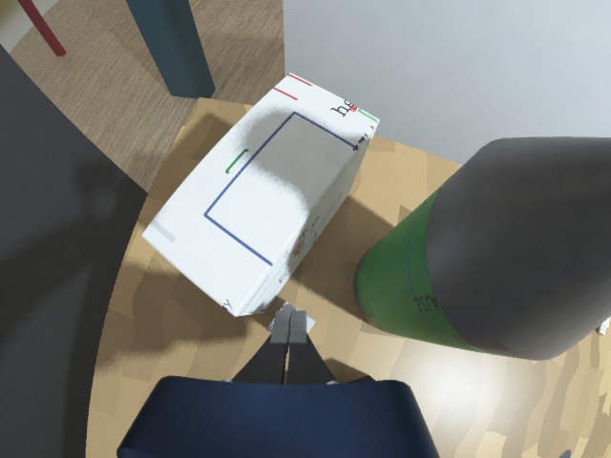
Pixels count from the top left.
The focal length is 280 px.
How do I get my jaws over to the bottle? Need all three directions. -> right 2.0 inches, up 2.6 inches, back 3.5 inches
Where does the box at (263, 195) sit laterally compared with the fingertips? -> left 0.3 inches
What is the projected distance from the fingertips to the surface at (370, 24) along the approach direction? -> 11.0 inches
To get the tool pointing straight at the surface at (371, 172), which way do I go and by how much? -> right 2.3 inches, up 3.0 inches
